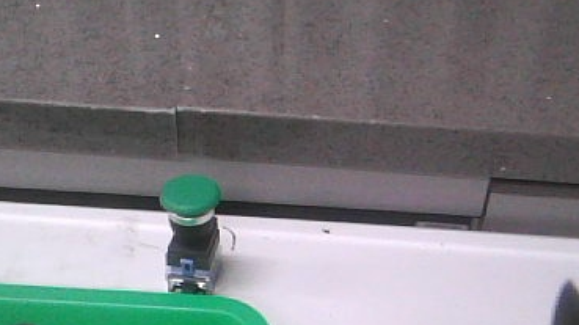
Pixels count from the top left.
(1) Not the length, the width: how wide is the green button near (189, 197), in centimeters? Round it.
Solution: Close to 4 cm.
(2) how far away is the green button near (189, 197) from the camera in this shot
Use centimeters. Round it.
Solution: Its depth is about 48 cm.
